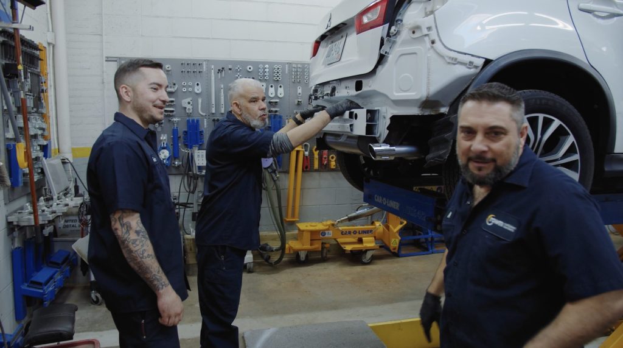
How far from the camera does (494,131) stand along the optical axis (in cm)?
125

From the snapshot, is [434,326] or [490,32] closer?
[490,32]

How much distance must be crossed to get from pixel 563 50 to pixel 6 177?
3056mm

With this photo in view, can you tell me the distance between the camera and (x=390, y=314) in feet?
12.8

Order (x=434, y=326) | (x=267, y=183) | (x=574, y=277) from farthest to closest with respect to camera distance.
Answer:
(x=267, y=183), (x=434, y=326), (x=574, y=277)

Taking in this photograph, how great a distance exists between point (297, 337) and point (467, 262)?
189cm

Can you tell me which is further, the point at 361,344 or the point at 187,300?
the point at 187,300

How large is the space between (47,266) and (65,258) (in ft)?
0.55

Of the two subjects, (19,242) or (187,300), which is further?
(187,300)

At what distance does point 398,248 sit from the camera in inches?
219

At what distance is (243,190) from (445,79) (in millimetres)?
1268

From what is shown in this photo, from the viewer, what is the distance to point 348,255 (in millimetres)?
5523

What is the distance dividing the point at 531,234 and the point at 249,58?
15.5 feet

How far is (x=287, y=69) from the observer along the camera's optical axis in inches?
212

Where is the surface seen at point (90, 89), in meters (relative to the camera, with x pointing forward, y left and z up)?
(4.92, 2.60, 1.00)

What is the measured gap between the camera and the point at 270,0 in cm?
532

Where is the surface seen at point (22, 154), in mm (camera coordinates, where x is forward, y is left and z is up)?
(3006, 2083, 140)

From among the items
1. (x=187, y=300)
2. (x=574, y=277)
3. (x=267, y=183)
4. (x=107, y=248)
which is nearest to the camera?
(x=574, y=277)

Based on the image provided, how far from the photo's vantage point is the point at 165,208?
174cm

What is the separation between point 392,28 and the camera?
7.05ft

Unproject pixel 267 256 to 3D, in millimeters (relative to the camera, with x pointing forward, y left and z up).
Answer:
(5070, 536, -997)

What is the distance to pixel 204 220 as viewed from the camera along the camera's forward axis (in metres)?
2.49

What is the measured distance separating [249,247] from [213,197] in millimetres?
365
